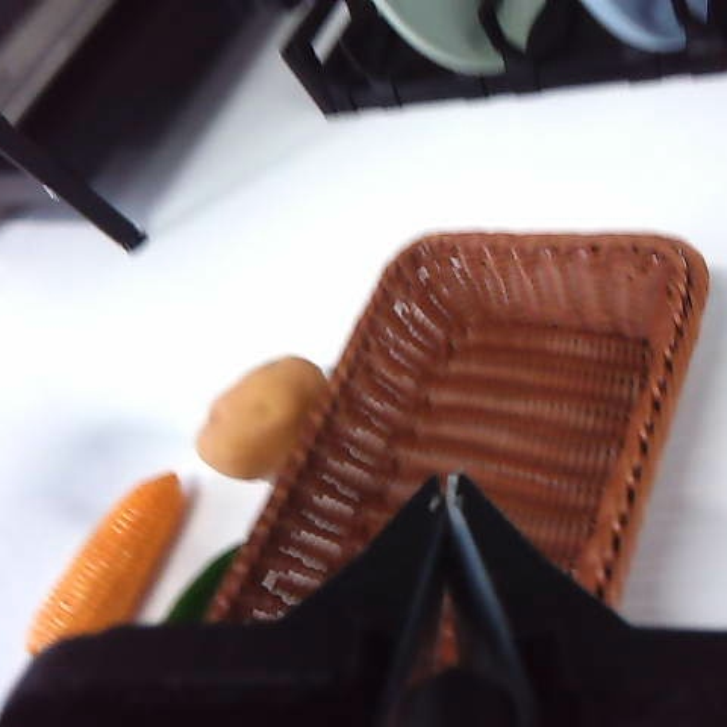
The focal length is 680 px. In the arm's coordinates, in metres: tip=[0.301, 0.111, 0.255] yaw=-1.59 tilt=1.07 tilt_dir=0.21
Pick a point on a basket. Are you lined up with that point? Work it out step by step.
Basket: pixel (518, 362)
Going straight down, the gripper lands at: (645, 713)
Offset right in the image: about -0.040 m
Offset up in the image: about 0.190 m
Image right, in the arm's axes = (cos(yaw), sin(yaw)) = (cos(-1.59), sin(-1.59)) = (-0.019, -1.000)
Image up, in the arm's axes = (-sin(yaw), cos(yaw)) = (1.000, -0.019)
Move = offset right * image right + offset up * image up = -0.040 * (-0.019, -1.000) + 0.190 * (1.000, -0.019) = (0.191, 0.036) m
Goal = tip + move = (0.301, 0.111) + (0.191, 0.036) = (0.492, 0.147) m
Distance to move = sqrt(0.191^2 + 0.036^2) = 0.194 m
Lined up (within 0.02 m)? 0.194 >= 0.02, so no
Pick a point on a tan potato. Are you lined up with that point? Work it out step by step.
Tan potato: pixel (249, 435)
Going straight down, the gripper lands at: (645, 713)
Offset right in the image: about -0.189 m
Offset up in the image: about 0.143 m
Image right, in the arm's axes = (cos(yaw), sin(yaw)) = (cos(-1.59), sin(-1.59)) = (-0.019, -1.000)
Image up, in the arm's axes = (-sin(yaw), cos(yaw)) = (1.000, -0.019)
Move = offset right * image right + offset up * image up = -0.189 * (-0.019, -1.000) + 0.143 * (1.000, -0.019) = (0.147, 0.186) m
Goal = tip + move = (0.301, 0.111) + (0.147, 0.186) = (0.448, 0.297) m
Distance to move = sqrt(0.147^2 + 0.186^2) = 0.237 m
Lined up (within 0.02 m)? 0.237 >= 0.02, so no
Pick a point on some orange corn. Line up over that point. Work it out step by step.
Orange corn: pixel (97, 594)
Going straight down, the gripper lands at: (645, 713)
Offset right in the image: about -0.319 m
Offset up in the image: about 0.082 m
Image right, in the arm's axes = (cos(yaw), sin(yaw)) = (cos(-1.59), sin(-1.59)) = (-0.019, -1.000)
Image up, in the arm's axes = (-sin(yaw), cos(yaw)) = (1.000, -0.019)
Move = offset right * image right + offset up * image up = -0.319 * (-0.019, -1.000) + 0.082 * (1.000, -0.019) = (0.088, 0.317) m
Goal = tip + move = (0.301, 0.111) + (0.088, 0.317) = (0.389, 0.428) m
Distance to move = sqrt(0.088^2 + 0.317^2) = 0.329 m
Already lined up (within 0.02 m)? 0.329 >= 0.02, so no
